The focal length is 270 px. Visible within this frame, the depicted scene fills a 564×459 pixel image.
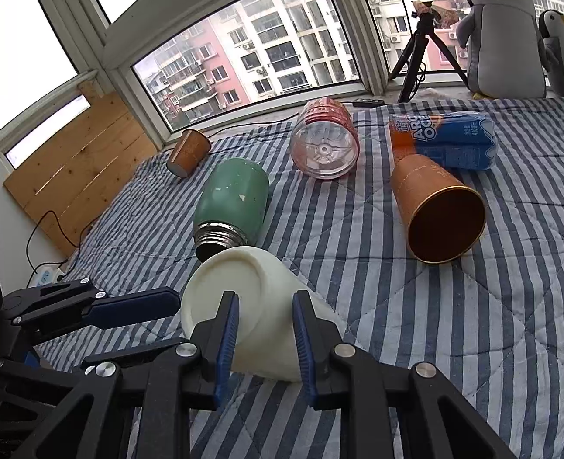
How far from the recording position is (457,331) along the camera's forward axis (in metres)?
0.153

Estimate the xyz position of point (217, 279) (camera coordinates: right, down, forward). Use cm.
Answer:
(-3.5, 2.7, 14.2)

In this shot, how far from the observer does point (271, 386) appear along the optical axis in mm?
177

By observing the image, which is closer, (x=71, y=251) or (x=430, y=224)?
(x=430, y=224)

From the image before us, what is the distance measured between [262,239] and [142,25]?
664mm

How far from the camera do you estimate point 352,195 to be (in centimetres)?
29.6

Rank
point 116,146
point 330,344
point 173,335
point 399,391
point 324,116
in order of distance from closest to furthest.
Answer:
point 399,391, point 330,344, point 173,335, point 324,116, point 116,146

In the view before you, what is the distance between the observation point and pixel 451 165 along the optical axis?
9.55 inches

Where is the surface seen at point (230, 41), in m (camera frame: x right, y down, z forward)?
(-0.121, -0.474, 0.551)

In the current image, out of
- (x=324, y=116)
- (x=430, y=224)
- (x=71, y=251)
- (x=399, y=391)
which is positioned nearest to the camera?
(x=399, y=391)

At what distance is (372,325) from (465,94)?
49.6 centimetres

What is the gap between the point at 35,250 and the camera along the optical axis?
446mm

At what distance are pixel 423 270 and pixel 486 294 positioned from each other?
60 millimetres

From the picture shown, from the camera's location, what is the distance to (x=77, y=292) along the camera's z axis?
13.0cm

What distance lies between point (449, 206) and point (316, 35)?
0.518 metres

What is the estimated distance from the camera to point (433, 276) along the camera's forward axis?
0.630 feet

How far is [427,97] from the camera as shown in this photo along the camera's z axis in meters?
0.403

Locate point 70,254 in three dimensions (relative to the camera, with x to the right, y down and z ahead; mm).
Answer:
(-536, 65, 530)

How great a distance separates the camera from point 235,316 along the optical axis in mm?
106

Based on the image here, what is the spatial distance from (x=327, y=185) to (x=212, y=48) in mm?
539

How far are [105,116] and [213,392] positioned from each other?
2.758 ft

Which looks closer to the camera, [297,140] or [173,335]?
[173,335]

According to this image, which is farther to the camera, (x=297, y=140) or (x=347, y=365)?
(x=297, y=140)
